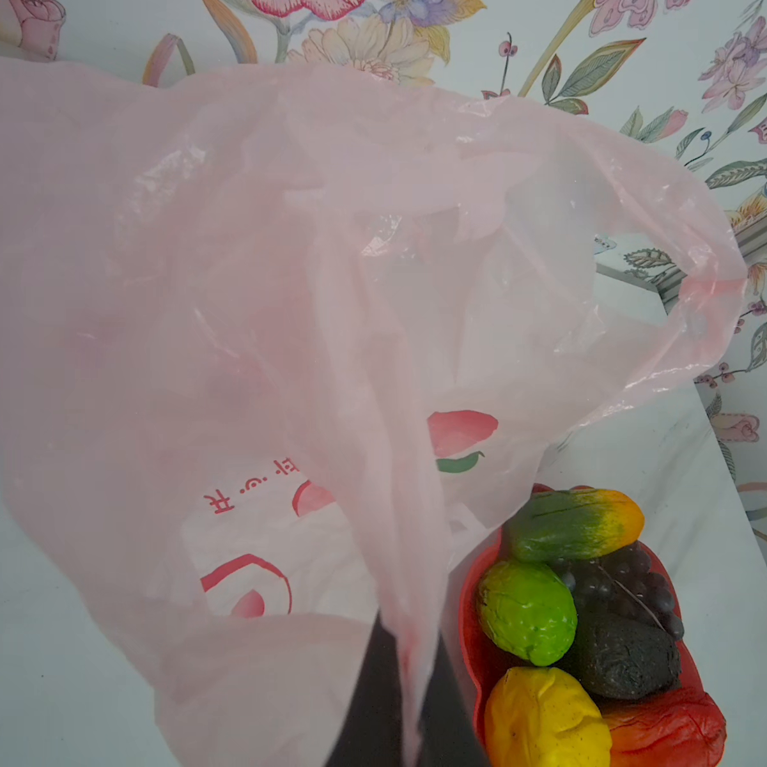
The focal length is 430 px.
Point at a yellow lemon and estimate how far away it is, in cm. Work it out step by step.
Pixel: (546, 728)
Endpoints: (484, 717), (601, 717)
Apparent size = 601 - 484 = 117 px
Physical size ~ 7.5 cm
Distance = focal length * physical size / apparent size = 430 * 7.5 / 117 = 27.6 cm
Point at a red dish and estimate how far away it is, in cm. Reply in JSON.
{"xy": [486, 661], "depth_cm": 29.9}
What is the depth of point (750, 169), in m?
0.594
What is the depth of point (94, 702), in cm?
21.9
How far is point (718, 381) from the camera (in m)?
0.733
